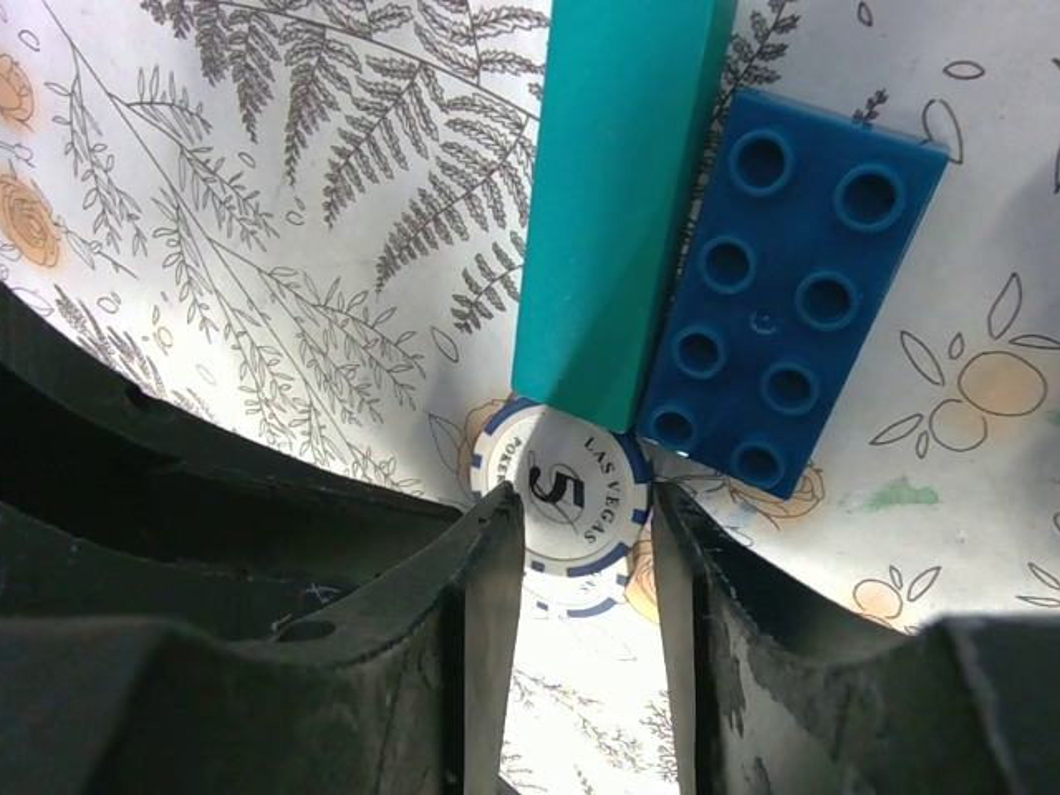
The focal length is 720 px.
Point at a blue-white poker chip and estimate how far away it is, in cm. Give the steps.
Pixel: (577, 471)
Opposite edges: (472, 464), (641, 528)
Apparent span = sqrt((641 - 472)^2 + (528 - 464)^2) = 181 px
Actual span: about 3.9 cm
Distance from the camera = focal length * actual span / apparent span = 720 * 3.9 / 181 = 15.5 cm
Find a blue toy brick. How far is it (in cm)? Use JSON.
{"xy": [820, 186], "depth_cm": 10.6}
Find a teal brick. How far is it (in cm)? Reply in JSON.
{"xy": [635, 50], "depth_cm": 10.4}
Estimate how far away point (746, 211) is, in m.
0.11
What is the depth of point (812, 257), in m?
0.11
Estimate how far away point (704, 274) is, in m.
0.11
